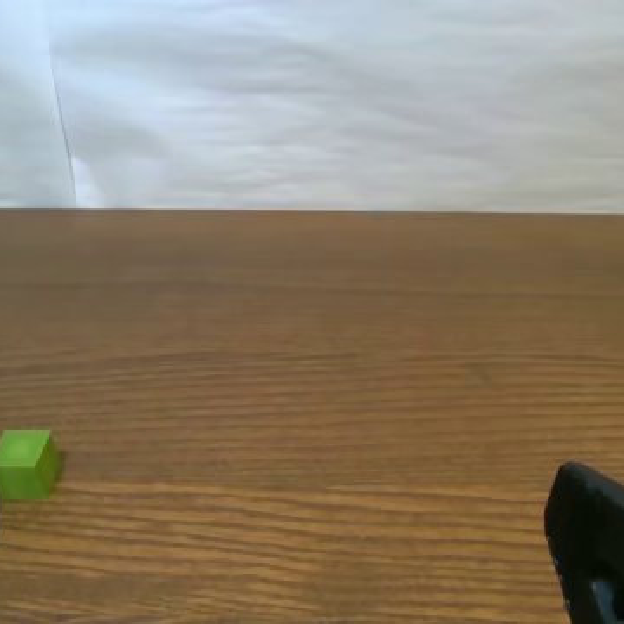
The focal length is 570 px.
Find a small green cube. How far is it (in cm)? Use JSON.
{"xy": [25, 461], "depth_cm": 28.8}
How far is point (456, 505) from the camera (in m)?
0.299
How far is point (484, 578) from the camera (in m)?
0.264
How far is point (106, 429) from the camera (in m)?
0.347
